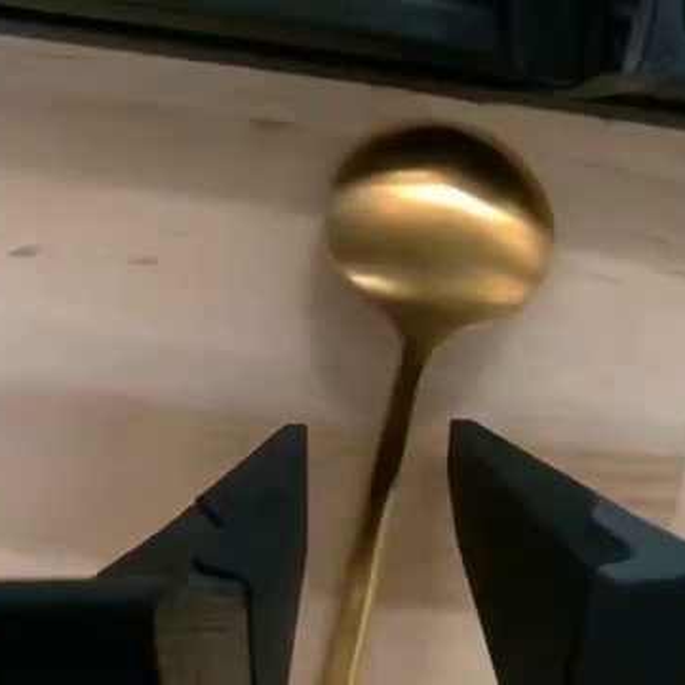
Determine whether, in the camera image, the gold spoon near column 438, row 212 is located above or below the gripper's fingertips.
The gold spoon near column 438, row 212 appears above the gripper's fingertips in the camera image.

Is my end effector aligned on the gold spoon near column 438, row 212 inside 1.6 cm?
Nope.

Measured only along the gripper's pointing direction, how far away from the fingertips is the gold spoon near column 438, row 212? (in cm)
1.6 cm or so.

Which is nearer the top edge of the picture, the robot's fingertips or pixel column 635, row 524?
The robot's fingertips are closer to the top edge than pixel column 635, row 524.

